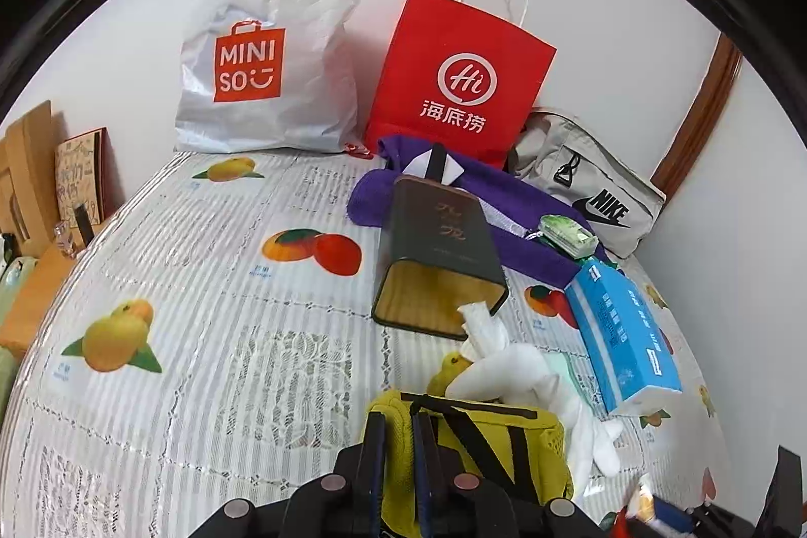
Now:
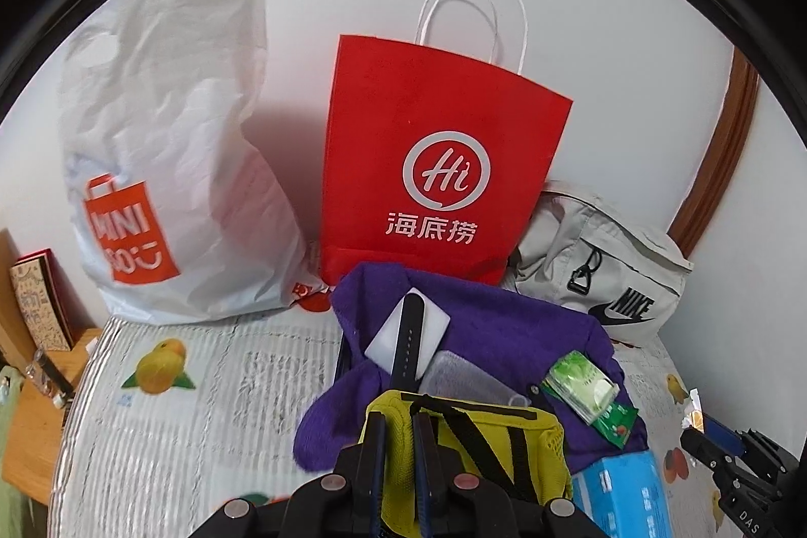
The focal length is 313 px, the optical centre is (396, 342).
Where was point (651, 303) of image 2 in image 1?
[626, 211]
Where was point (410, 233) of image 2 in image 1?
[437, 118]
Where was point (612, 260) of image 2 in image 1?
[589, 164]
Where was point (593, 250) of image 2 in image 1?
[574, 155]
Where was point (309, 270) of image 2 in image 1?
[356, 137]
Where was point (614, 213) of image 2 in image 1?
[590, 130]
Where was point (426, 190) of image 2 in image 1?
[452, 89]
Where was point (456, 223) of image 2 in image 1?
[471, 116]
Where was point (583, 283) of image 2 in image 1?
[566, 177]
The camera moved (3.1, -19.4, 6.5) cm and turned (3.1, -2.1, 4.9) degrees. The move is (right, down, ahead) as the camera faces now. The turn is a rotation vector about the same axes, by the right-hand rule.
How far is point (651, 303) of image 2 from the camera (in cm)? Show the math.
Same point in image 1: (626, 211)
Lens distortion: too large to triangulate
Depth: about 35.2 cm
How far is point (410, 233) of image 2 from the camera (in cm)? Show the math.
Same point in image 1: (437, 118)
Lens distortion: too large to triangulate
Depth: about 31.3 cm
